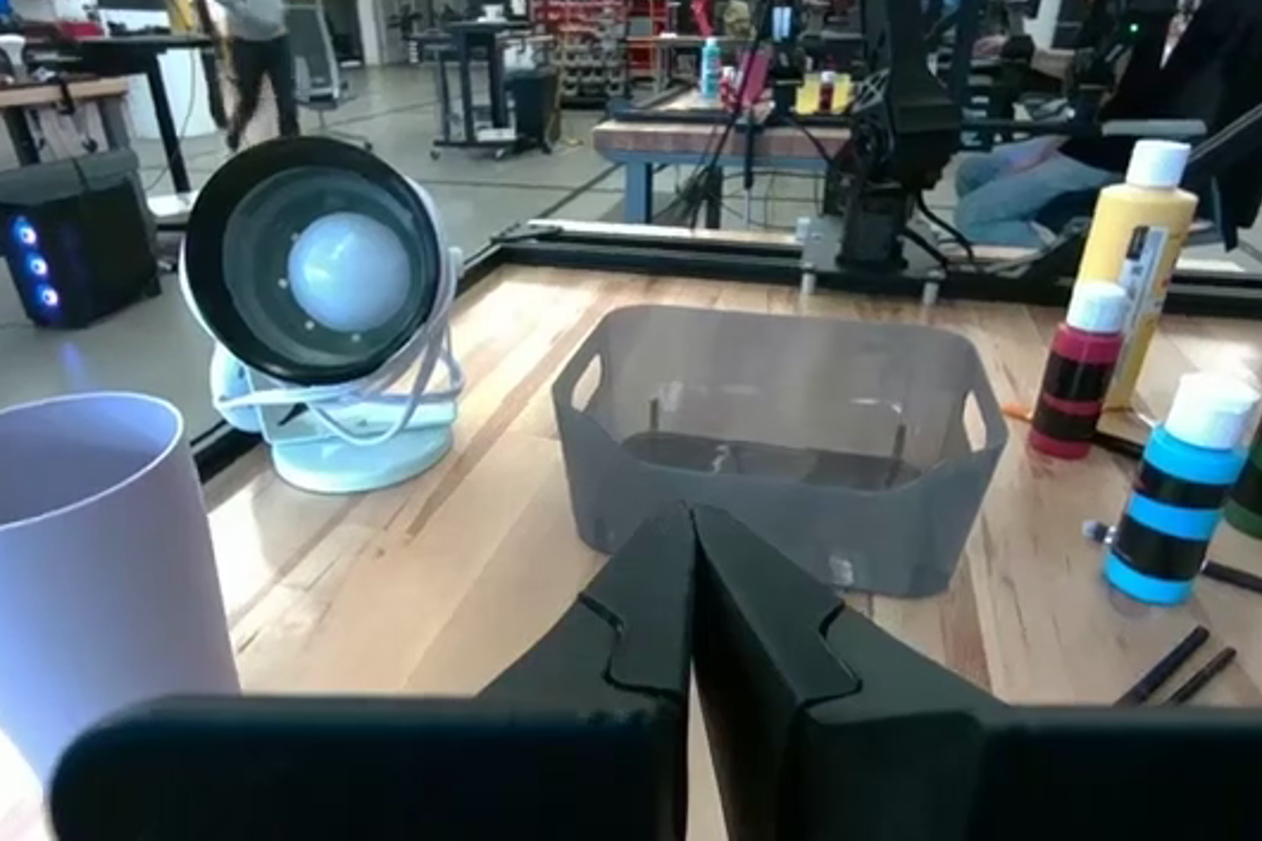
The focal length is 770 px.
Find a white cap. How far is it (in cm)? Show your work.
Pixel: (1215, 401)
Edges: (1198, 447), (1224, 378)
Apparent span = sqrt((1224 - 1198)^2 + (447 - 378)^2) = 74 px
Real span: about 2.9 cm
Depth = focal length * real span / apparent span = 770 * 2.9 / 74 = 30.2 cm
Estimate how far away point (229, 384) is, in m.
0.42
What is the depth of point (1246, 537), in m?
0.38
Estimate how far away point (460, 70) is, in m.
4.31
